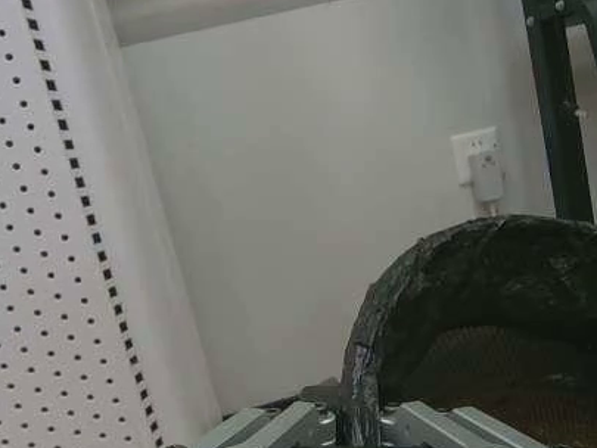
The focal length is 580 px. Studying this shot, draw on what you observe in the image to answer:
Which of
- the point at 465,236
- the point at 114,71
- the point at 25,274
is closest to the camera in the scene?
the point at 465,236

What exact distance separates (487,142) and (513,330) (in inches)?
29.64

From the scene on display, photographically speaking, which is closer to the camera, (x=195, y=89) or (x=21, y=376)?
(x=21, y=376)

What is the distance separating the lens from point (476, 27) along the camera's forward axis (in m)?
0.98

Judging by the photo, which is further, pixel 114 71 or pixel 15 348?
pixel 114 71

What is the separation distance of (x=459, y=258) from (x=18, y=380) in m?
0.34

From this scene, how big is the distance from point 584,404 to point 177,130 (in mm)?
773

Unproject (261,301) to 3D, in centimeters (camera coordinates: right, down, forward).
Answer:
(-6.2, 13.1, 97.4)

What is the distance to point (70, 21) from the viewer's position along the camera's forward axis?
1.418ft

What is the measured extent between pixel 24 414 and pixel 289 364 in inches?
23.76

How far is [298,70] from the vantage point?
3.116 feet

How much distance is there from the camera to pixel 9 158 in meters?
0.41

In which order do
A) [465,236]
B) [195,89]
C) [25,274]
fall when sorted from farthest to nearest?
[195,89]
[25,274]
[465,236]

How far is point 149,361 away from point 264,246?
52.8 centimetres

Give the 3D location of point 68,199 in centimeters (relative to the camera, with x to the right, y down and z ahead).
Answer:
(-16.3, -1.7, 41.8)

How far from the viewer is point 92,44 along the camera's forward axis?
468 millimetres

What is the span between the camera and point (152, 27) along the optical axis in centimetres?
91.9

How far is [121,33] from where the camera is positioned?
909 millimetres

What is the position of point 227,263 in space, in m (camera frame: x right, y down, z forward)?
(-0.116, 0.066, 0.962)

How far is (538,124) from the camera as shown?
1.00m

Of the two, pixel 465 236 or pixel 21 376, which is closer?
pixel 465 236

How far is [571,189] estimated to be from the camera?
87.2 cm

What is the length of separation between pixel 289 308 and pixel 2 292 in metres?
0.60
